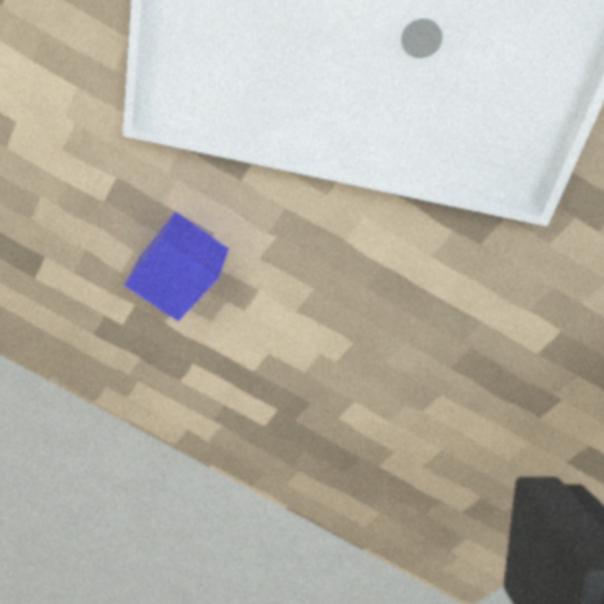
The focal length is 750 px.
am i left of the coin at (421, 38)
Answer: yes
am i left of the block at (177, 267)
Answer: no
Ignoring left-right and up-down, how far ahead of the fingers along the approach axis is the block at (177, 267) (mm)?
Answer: Something like 317 millimetres.
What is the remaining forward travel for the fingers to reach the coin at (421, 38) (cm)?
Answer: About 27.0 centimetres along the axis.
